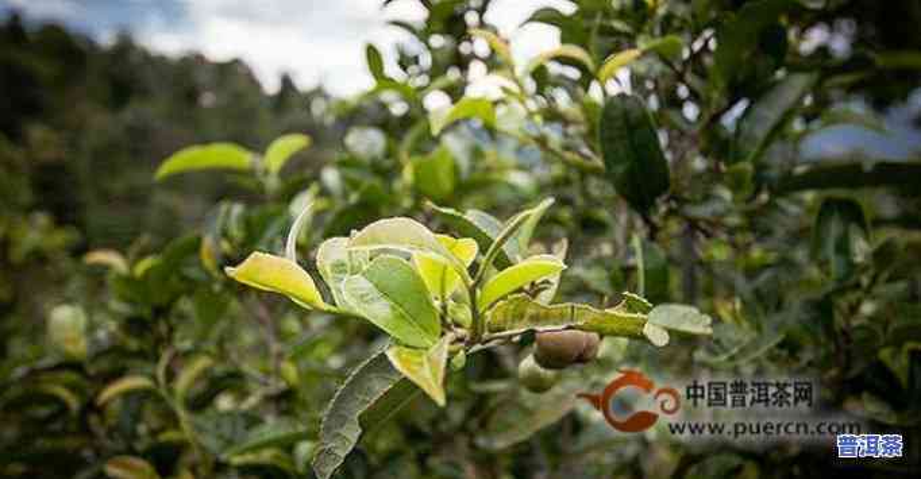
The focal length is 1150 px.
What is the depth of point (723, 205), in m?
0.561
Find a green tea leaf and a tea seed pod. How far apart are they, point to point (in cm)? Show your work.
Green tea leaf: pixel (562, 317), depth ≈ 36.3 cm
Tea seed pod: pixel (565, 348), depth ≈ 39.7 cm
Gap in the image plane ≈ 1.4 cm
Depth gap = 39.7 - 36.3 = 3.4 cm
Distance = sqrt(gap in the image plane^2 + depth gap^2) = sqrt(1.4^2 + 3.4^2) = 3.7 cm
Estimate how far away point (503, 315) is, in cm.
36.6
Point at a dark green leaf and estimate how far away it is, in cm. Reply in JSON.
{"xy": [632, 151], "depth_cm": 49.3}
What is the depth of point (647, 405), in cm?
57.7
